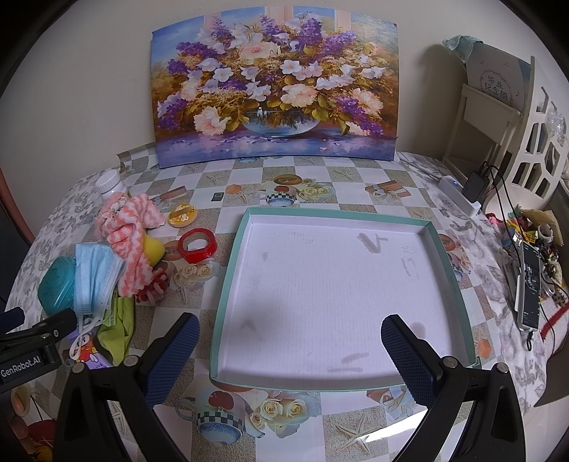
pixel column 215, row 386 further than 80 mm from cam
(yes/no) yes
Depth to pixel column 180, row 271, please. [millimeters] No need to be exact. 274 mm
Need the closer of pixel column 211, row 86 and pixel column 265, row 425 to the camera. pixel column 265, row 425
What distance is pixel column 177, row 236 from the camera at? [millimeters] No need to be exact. 315 mm
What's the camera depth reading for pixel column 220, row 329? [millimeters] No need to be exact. 206 mm
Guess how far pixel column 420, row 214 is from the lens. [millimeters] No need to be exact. 351 mm
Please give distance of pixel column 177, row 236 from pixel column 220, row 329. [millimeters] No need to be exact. 184 mm
